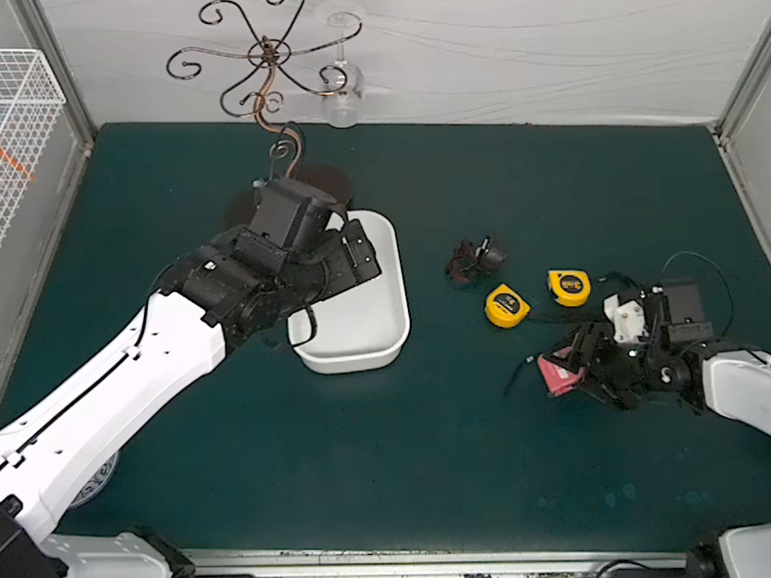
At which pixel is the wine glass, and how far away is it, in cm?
(344, 97), 98.1 cm
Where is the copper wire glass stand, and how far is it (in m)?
(272, 57), 0.883 m
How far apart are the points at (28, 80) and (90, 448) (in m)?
0.46
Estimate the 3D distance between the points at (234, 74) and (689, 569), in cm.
74.8
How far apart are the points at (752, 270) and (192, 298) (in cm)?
91.8
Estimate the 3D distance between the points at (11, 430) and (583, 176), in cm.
97.0
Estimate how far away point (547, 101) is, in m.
1.22
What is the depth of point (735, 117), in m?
1.23
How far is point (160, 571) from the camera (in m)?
0.62
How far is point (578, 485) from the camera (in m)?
0.84
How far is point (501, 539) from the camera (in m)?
0.80
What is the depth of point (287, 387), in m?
0.91
